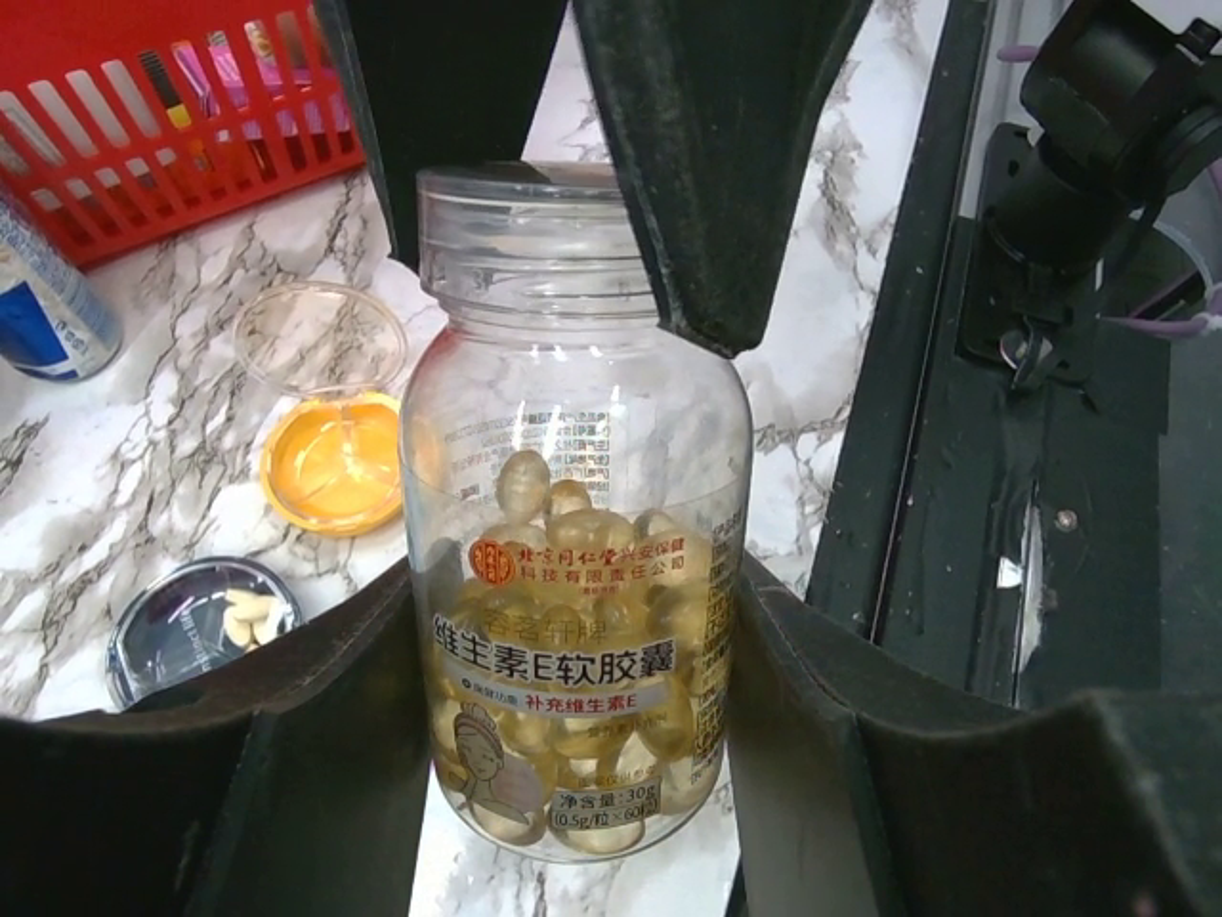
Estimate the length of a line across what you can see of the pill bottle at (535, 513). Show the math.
Actual span ~ 4.7 cm
Edges: (405, 513), (743, 513)
Span in the image = 743 - 405 = 338 px
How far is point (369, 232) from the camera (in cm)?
43.1
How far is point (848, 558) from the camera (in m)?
0.354
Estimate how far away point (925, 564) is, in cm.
35.4
